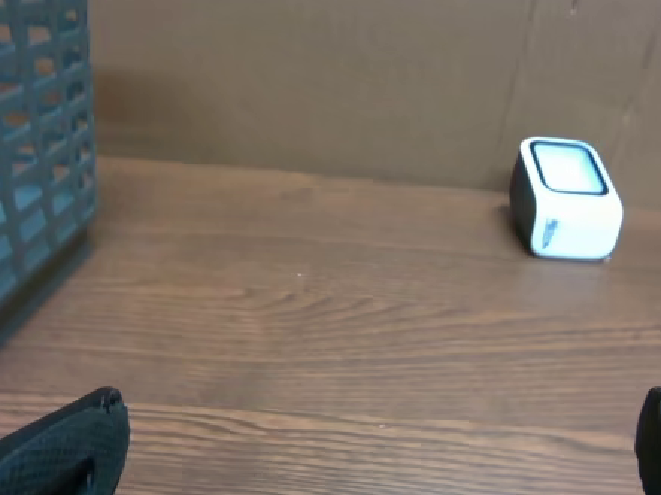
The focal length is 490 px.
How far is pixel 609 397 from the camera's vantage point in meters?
0.315

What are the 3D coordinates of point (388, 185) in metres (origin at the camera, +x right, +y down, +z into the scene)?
(0.073, -0.077, 0.595)

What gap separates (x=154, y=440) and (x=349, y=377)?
0.121m

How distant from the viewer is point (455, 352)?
1.143 ft

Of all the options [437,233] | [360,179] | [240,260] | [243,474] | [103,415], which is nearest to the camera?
[103,415]

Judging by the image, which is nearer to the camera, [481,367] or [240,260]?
[481,367]

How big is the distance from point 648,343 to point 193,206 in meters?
0.441

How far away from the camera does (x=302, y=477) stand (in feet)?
0.857

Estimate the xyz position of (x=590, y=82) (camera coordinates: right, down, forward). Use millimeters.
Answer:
(303, -193, 537)

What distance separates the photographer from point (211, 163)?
64.0 cm

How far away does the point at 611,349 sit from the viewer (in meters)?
0.356

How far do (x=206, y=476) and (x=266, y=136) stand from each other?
1.434 ft

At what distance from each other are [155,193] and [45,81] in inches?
8.92

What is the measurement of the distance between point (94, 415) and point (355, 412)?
235mm

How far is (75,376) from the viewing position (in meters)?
0.316

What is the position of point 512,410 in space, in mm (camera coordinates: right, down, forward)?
(118, 105, 304)

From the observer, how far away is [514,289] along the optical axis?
419 millimetres

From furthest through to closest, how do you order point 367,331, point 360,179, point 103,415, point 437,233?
1. point 360,179
2. point 437,233
3. point 367,331
4. point 103,415

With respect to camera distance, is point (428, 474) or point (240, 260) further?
point (240, 260)

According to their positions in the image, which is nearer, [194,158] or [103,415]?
[103,415]

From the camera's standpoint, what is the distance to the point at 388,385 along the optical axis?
31.9 centimetres

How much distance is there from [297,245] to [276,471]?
0.236 metres

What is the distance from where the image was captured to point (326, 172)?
2.057 feet
